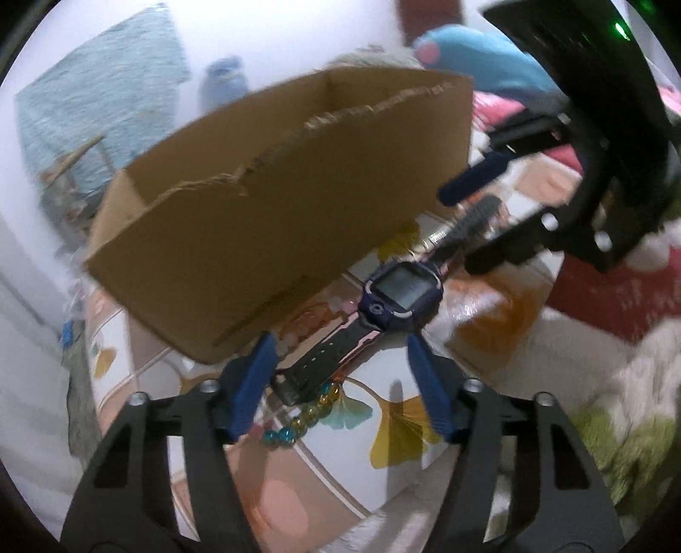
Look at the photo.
Estimate depth: the tiled mat at pixel x=383, y=430.

roughly 101 millimeters

What's the 3D distance the spot at x=243, y=213 to the tiled mat at pixel x=383, y=430?

roughly 114 millimeters

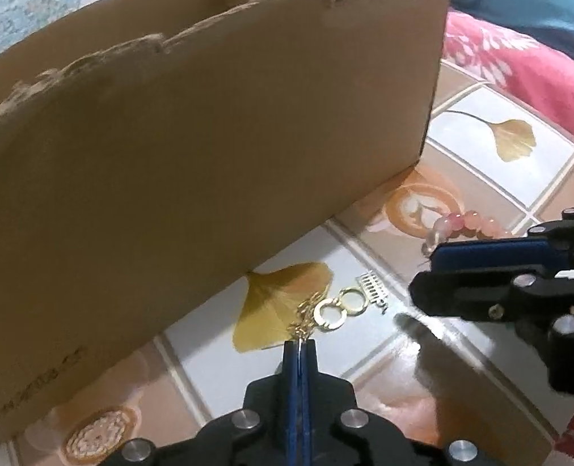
Estimate depth: the cardboard box at pixel x=161, y=177.

roughly 94 millimeters

What's the 3D distance the spot at x=535, y=280 to the cardboard box at pixel x=161, y=177?

roughly 114 millimeters

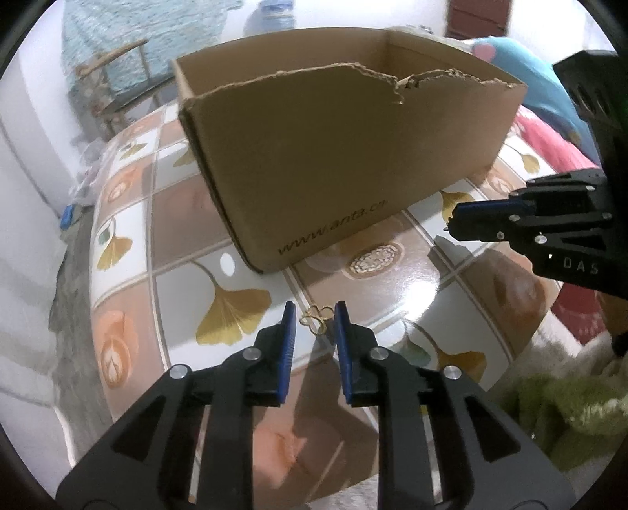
Estimate depth: the table at pixel x=393, y=298.

roughly 137 millimeters

What's the 3D distance the cardboard box at pixel x=334, y=157 to the spot at x=490, y=169?

roughly 232 millimeters

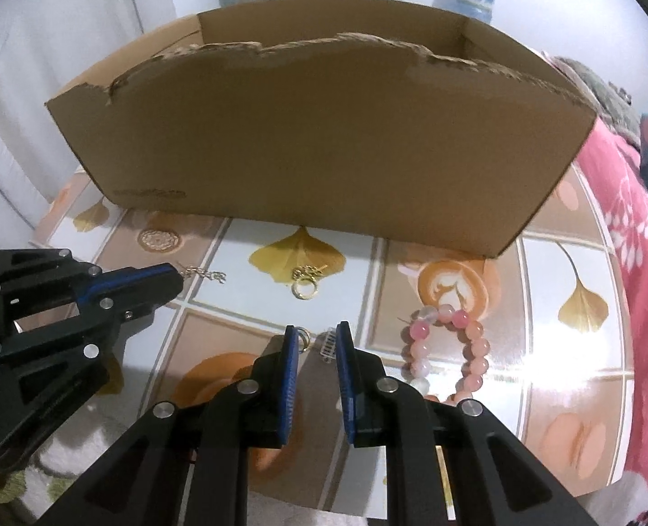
Estimate depth: the spot at x=447, y=389.

roughly 114 millimeters

What's the 3D distance the spot at x=486, y=305 to the spot at x=471, y=296?

roughly 11 millimeters

